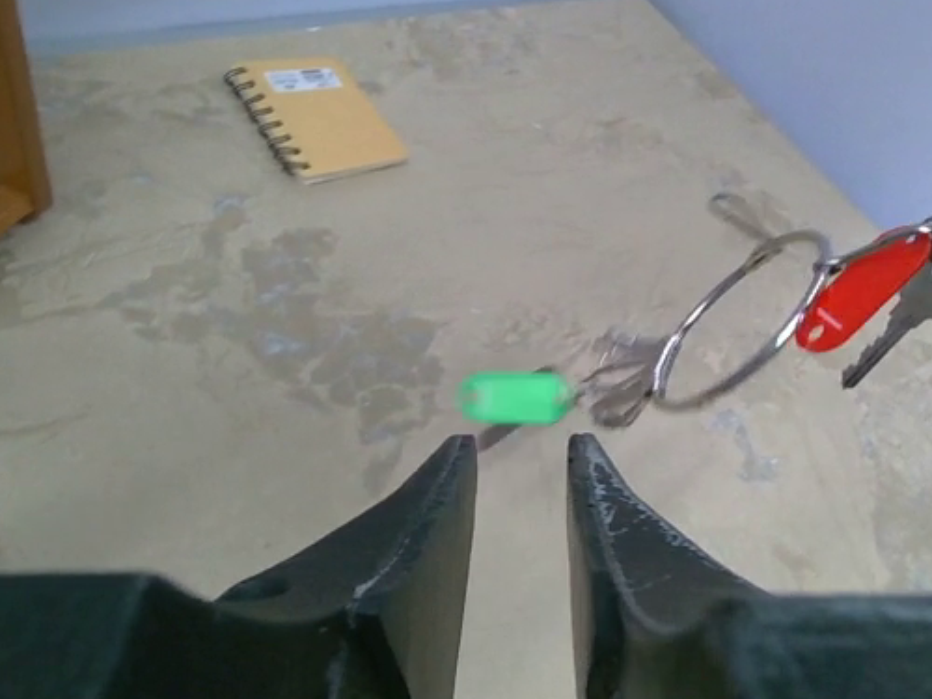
The maximum extent of the red tag is roughly 0.046 m.
The real-world width of the red tag is close to 0.015 m.
The z-distance from the camera to the red tag is 0.216 m.
